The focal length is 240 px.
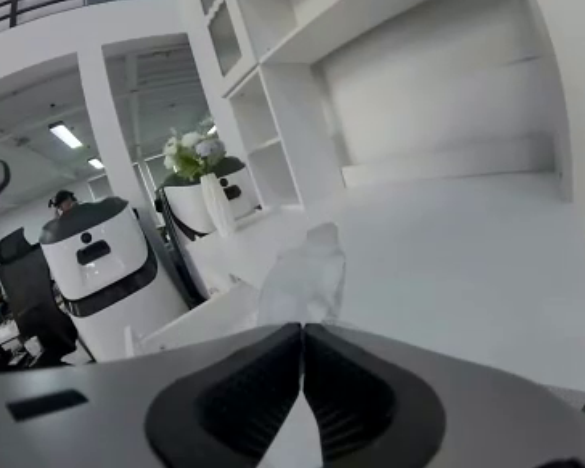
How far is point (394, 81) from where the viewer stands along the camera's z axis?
0.628m

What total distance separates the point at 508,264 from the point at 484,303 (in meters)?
0.078

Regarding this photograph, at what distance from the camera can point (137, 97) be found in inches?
106.86

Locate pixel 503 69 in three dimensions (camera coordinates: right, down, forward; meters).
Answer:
(0.512, -0.389, 0.385)

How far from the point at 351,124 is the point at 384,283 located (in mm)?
728

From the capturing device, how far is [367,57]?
0.653m

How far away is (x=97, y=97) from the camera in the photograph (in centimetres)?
141.9

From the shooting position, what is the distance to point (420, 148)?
668 millimetres

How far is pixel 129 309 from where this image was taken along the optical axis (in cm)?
108.5

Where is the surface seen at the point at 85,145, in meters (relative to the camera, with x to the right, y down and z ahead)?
(-3.611, -1.430, 3.354)

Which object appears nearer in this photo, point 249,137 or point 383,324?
point 383,324

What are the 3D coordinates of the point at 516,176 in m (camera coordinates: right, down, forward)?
(0.536, -0.127, 0.435)

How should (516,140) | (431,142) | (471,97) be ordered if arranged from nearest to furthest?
(516,140) → (471,97) → (431,142)

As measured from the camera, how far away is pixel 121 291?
106.7 cm

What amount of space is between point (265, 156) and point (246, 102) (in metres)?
0.245

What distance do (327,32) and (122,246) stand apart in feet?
4.105

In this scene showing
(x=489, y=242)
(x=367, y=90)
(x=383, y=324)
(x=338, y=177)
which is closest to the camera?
(x=383, y=324)

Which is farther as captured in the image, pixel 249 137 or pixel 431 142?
pixel 249 137

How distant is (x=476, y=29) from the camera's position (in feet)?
1.250

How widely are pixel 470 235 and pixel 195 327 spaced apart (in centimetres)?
53.4

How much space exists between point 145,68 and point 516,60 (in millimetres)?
3164

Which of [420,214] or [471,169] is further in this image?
[471,169]

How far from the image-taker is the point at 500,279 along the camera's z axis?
0.214m
